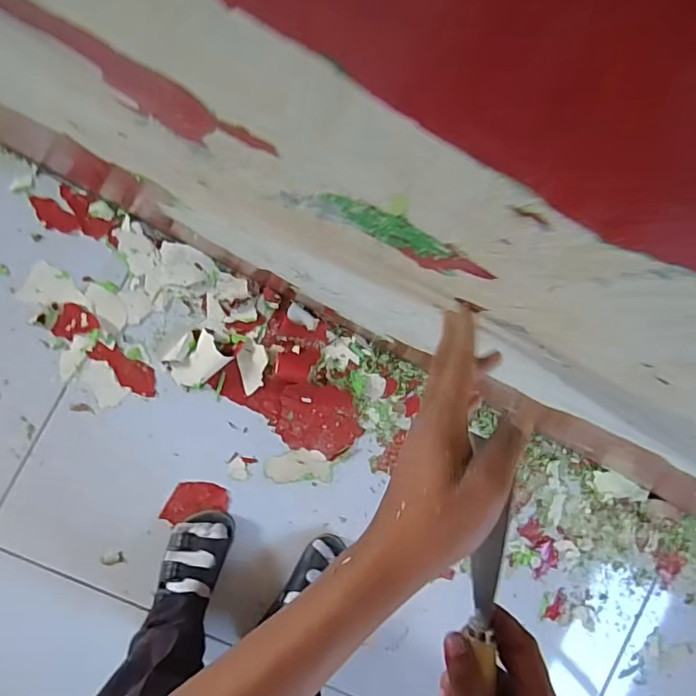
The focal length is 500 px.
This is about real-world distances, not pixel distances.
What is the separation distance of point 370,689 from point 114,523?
610 mm

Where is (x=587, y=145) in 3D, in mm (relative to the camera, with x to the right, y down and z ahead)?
(217, -183, 456)

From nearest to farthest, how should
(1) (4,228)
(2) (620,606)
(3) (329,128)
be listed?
1. (3) (329,128)
2. (1) (4,228)
3. (2) (620,606)

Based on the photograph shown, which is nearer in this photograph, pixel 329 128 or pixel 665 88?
pixel 329 128

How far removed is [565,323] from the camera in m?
0.246

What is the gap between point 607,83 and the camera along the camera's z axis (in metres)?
0.434

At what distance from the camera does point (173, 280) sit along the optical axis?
0.883 m

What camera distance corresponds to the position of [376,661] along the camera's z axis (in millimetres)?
1033

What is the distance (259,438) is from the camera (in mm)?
916

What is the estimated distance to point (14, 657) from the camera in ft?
2.957

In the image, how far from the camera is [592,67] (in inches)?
17.40

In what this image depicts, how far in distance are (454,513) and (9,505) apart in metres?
0.890

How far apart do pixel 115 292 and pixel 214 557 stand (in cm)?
48.7

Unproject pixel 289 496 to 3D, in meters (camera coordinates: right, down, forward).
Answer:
(-0.107, 0.273, 0.924)

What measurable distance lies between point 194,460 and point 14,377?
329mm

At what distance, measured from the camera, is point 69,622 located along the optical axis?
0.947 metres

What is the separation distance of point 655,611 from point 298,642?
1114 mm

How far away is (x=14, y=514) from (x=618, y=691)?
1210mm

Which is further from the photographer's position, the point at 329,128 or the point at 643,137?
the point at 643,137

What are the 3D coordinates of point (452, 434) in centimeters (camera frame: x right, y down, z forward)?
(5.3, 4.4, 25.7)

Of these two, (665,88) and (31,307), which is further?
(31,307)

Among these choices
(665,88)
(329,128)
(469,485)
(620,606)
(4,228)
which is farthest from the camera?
(620,606)

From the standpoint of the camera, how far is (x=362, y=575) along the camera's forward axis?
0.806ft
